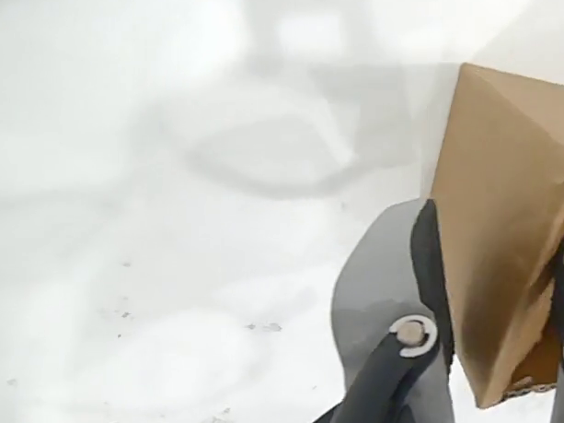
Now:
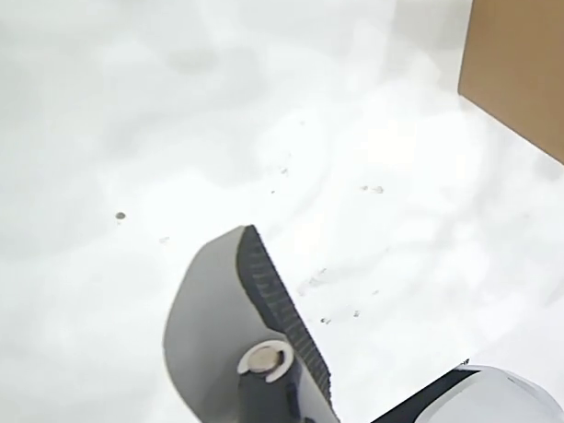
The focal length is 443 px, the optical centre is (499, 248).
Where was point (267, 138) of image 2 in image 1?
[86, 284]
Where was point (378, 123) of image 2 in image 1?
[241, 257]
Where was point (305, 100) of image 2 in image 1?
[120, 241]
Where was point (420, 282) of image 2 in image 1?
hidden
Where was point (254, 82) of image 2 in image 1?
[43, 228]
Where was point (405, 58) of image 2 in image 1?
[252, 180]
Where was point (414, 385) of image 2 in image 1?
out of view
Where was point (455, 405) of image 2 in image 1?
out of view
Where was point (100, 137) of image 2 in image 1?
out of view
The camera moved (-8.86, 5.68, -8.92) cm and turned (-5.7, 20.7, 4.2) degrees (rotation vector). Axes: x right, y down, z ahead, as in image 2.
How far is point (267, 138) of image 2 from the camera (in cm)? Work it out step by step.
Same point in image 1: (86, 284)
Lens distortion: too large to triangulate
Estimated depth ≈ 17.5 cm
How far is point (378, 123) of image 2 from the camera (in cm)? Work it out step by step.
Same point in image 1: (241, 257)
Lens distortion: small
Corrected for the turn = (241, 257) rotated by (5.7, -20.7, -4.2) degrees = (-46, 241)
Parallax in x = -46 - 378 = -424 px
Pixels from centre = -46 - 499 = -545 px
Depth = (focal length · move right - pixels from centre · move ahead) / parallax = (443 · (-8.86) - (-545) · (-8.92)) / (-424) = (-3924.98 - 4861.4) / (-424) = -8786.38 / (-424) = 20.7 cm
